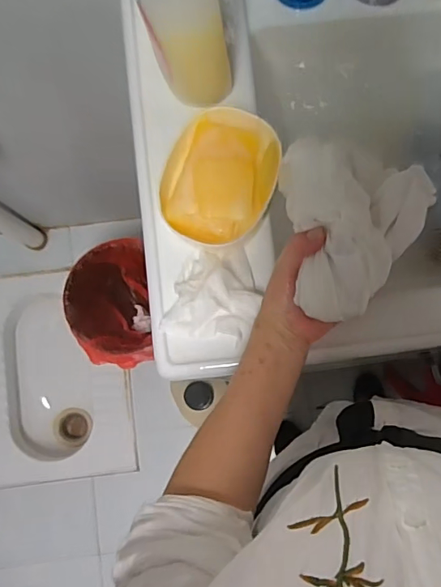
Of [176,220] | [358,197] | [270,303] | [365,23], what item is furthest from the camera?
[365,23]

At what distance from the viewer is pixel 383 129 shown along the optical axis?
0.626 meters

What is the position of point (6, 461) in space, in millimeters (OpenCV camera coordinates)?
(-598, 484, 1449)

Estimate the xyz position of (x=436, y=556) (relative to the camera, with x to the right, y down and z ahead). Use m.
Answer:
(0.107, 0.131, 0.216)

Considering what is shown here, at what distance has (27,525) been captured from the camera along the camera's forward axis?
1.408 metres

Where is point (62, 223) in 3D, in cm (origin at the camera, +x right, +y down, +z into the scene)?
(-43.3, -19.0, 150.2)

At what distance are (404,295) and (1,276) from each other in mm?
1315

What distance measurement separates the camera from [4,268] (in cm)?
158.6

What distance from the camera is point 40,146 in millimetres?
1360

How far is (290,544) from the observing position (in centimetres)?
24.7

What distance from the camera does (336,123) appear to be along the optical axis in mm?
637

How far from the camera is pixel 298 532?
0.255 meters

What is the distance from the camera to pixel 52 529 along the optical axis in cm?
139.2

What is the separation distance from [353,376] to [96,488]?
0.778 m

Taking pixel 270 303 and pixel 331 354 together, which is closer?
pixel 270 303

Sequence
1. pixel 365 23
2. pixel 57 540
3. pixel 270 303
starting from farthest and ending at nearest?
pixel 57 540
pixel 365 23
pixel 270 303

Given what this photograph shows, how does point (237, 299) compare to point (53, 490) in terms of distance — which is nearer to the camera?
point (237, 299)

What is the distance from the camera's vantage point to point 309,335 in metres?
0.446

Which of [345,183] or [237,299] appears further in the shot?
[237,299]

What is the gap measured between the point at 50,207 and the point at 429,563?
1.404m

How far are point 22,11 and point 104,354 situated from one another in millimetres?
762

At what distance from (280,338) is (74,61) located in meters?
1.165

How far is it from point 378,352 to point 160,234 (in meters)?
0.309
